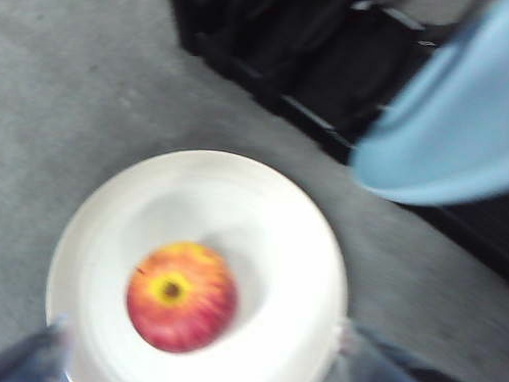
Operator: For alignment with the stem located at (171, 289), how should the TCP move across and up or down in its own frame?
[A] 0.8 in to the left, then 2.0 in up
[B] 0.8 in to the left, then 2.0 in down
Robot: B
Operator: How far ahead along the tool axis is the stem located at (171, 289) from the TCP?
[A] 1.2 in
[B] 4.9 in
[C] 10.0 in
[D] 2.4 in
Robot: B
